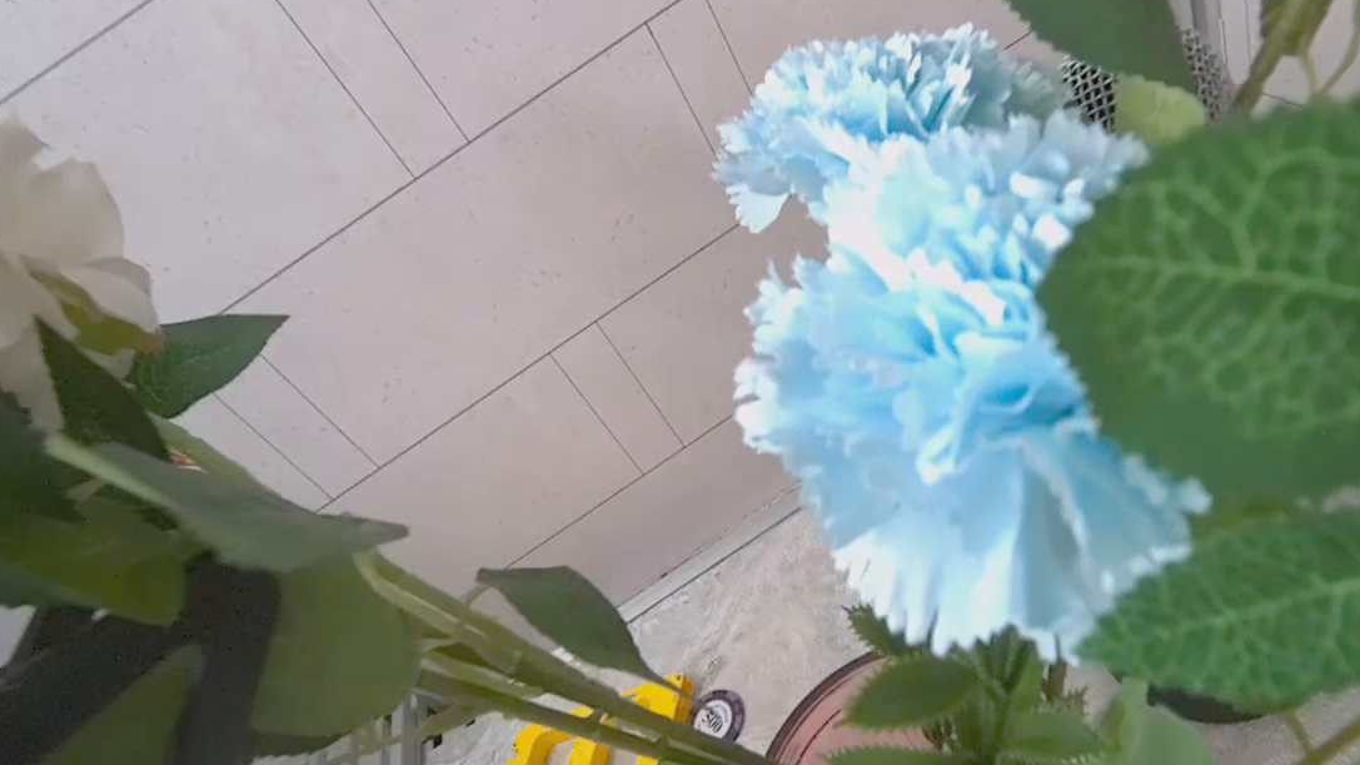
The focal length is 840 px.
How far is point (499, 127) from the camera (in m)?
0.496
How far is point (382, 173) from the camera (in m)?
0.490
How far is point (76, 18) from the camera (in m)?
0.411
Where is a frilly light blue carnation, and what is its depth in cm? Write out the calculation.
Pixel: (842, 95)
Opposite edges: (717, 168), (1001, 48)
Size in the image = sqrt((1001 - 717)^2 + (168 - 48)^2) = 308 px
Actual size: about 6.2 cm
Depth = focal length * actual size / size in the image = 840 * 6.2 / 308 = 16.9 cm
